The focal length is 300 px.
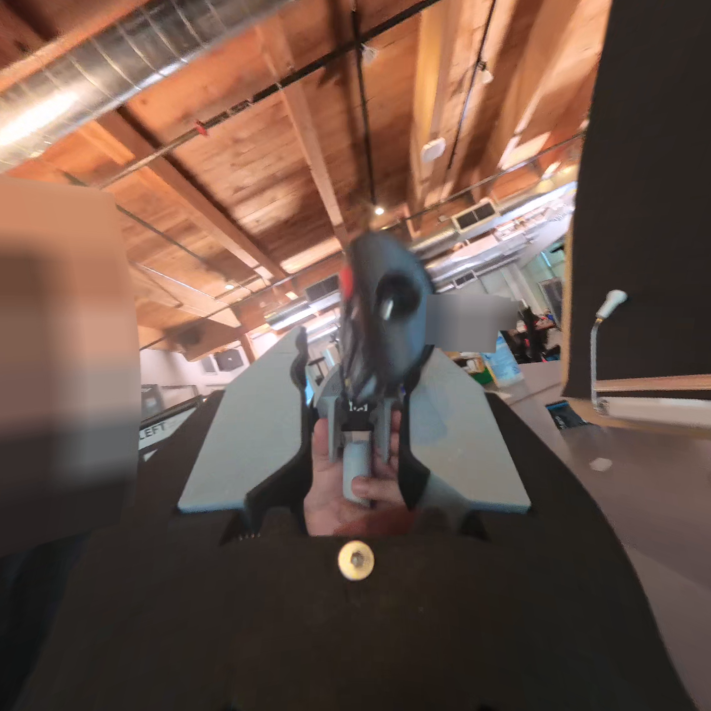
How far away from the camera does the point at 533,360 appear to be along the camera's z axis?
2308 millimetres

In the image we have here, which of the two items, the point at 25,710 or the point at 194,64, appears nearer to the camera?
the point at 25,710

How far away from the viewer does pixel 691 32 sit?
215mm

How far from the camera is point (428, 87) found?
270.5 centimetres

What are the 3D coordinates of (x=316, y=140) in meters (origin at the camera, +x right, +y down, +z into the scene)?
(-0.340, -1.870, 2.599)

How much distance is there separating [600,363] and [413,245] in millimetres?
5137

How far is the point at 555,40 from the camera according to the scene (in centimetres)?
274.3

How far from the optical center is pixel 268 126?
2.693m

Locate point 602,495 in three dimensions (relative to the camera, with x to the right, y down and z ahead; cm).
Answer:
(22.4, 12.7, 27.0)

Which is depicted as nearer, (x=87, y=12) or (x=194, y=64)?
(x=87, y=12)

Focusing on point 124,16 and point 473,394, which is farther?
point 124,16

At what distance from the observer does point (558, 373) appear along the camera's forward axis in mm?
816

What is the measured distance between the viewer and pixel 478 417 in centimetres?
8.3

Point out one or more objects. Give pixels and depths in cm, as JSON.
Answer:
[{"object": "silver metal duct", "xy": [96, 69], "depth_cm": 128.1}]

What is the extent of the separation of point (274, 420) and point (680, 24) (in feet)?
1.335

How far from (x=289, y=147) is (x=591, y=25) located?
345.5cm

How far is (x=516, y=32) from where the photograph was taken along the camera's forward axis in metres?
2.864

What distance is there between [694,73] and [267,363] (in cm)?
34.3
